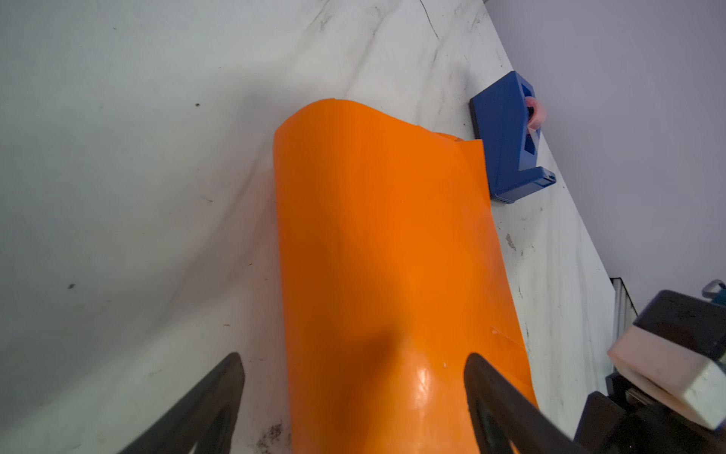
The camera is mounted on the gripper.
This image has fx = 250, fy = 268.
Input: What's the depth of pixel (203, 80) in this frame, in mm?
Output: I'd estimate 167 mm.
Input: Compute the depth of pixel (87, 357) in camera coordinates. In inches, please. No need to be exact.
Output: Roughly 4 in from the viewpoint.
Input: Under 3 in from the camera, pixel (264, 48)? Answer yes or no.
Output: no
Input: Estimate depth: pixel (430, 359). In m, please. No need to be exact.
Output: Close to 0.12 m.
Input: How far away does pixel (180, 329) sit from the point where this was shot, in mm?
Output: Somewhere near 132 mm.
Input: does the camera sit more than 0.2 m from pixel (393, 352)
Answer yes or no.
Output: no
